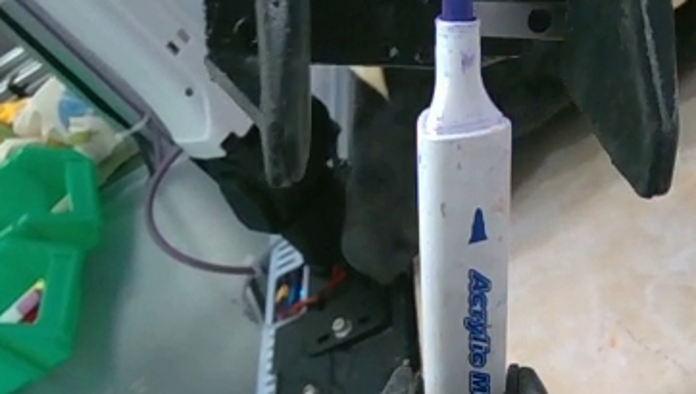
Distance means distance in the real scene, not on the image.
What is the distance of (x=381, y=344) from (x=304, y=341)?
0.07m

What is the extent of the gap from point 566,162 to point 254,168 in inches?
8.37

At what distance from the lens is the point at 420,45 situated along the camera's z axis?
0.20 metres

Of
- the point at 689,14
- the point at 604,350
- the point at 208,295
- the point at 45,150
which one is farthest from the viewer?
the point at 45,150

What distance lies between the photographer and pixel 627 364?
442mm

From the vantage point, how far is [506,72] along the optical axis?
1.727 feet

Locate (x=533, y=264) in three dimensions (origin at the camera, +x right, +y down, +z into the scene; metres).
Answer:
(0.122, 0.044, 0.535)

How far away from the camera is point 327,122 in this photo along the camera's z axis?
0.59 meters

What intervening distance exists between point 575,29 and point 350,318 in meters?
0.43

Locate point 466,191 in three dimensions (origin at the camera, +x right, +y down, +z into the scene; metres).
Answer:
(0.016, -0.001, 0.109)

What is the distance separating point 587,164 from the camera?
56.4cm

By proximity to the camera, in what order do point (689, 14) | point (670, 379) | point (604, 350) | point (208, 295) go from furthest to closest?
point (208, 295) > point (689, 14) > point (604, 350) > point (670, 379)

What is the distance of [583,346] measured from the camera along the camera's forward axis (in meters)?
0.47

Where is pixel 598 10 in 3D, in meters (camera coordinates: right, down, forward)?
(0.049, -0.036, 0.160)

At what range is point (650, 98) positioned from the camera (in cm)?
13.2

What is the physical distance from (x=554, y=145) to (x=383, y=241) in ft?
0.47

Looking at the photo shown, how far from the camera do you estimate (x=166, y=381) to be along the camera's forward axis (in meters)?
0.69

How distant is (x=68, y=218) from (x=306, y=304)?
35.6 cm

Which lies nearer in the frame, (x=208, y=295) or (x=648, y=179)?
(x=648, y=179)

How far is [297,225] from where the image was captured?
61.1 centimetres

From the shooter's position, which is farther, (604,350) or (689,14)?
(689,14)

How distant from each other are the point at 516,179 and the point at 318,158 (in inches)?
5.57
